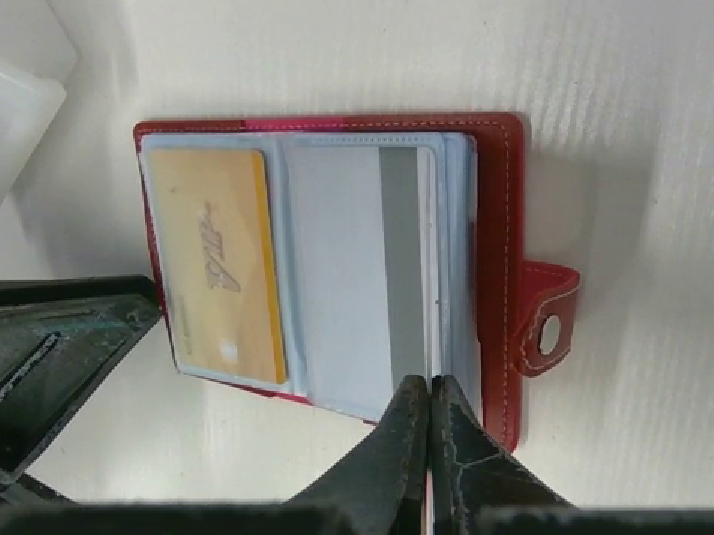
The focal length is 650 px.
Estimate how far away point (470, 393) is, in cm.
19.8
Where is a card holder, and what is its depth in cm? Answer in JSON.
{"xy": [525, 289], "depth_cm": 18.8}
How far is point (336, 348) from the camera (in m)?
0.220
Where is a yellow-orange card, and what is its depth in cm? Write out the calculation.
Position in the image: (207, 195)
Edge pixels: (203, 148), (227, 373)
Apparent size = √((227 - 203)² + (373 - 148)²) = 226 px
Actual size ≈ 8.6 cm
Depth = focal length · actual size / apparent size = 650 · 8.6 / 226 = 24.7 cm
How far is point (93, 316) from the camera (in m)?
0.243
